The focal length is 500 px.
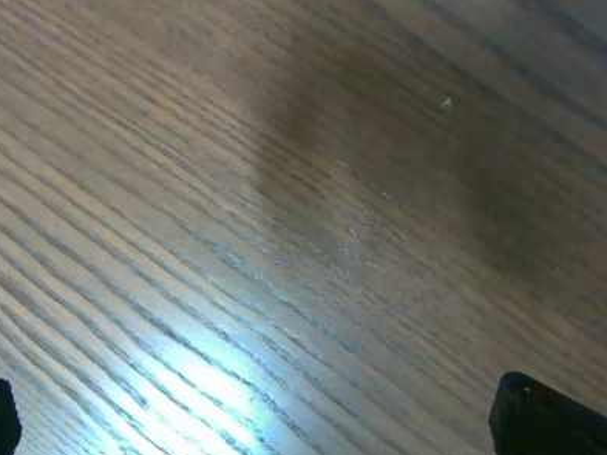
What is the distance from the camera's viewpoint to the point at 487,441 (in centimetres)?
18.9

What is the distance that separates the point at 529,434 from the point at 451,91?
5.04 inches

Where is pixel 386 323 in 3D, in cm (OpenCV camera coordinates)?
(3.0, 3.5, 18.9)

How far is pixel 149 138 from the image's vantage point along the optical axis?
190 millimetres

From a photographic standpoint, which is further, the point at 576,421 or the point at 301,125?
the point at 301,125

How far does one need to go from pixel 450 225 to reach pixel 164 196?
10.7 centimetres

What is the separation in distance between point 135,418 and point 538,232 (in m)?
0.17

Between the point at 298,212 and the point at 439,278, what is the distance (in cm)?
5.6

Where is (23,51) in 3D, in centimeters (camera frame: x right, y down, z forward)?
(-11.4, -7.2, 19.1)

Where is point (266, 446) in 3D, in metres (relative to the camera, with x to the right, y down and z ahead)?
(-0.015, 0.084, 0.193)

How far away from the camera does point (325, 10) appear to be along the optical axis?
0.18 metres

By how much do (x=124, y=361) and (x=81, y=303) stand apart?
0.03 metres

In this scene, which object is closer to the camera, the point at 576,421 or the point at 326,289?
the point at 576,421

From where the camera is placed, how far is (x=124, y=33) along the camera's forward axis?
189 mm

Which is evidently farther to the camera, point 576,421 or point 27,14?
point 27,14

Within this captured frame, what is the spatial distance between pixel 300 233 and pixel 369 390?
0.06m

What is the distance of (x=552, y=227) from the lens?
18.5 cm

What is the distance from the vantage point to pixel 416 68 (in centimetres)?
18.5

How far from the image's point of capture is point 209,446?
0.19 m

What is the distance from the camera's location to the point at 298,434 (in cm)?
19.2

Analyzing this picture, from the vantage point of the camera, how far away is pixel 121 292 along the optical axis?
0.633 feet
